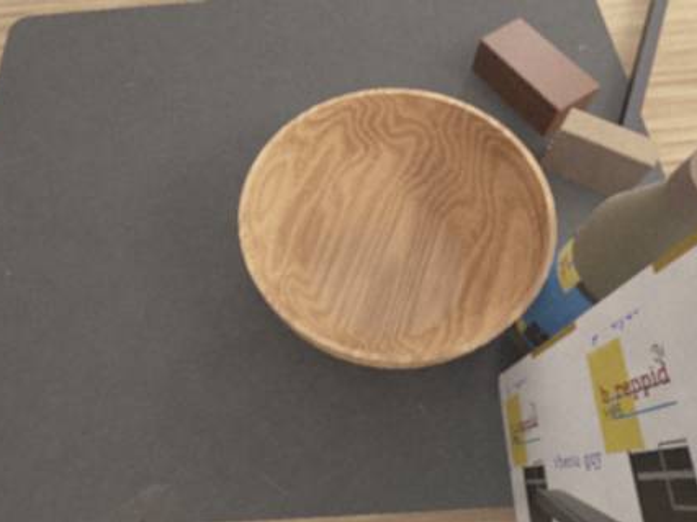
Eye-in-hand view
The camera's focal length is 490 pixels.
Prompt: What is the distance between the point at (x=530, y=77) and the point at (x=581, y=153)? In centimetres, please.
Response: 6.7

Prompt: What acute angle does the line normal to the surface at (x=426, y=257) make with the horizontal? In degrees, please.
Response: 90

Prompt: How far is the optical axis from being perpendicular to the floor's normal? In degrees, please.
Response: 64

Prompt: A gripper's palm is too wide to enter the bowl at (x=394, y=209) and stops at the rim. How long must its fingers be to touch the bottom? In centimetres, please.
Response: 6.5

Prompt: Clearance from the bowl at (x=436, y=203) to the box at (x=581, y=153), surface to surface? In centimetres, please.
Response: 5.6

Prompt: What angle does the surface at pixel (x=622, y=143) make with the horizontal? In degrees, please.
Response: 2

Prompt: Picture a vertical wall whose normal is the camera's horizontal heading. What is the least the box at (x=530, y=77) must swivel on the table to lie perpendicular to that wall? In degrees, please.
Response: 35

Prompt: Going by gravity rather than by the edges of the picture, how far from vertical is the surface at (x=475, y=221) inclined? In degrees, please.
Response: 37

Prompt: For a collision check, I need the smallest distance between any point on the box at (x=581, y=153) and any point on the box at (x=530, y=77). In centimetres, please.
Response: 0.7

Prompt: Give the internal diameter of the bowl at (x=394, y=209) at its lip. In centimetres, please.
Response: 15.8

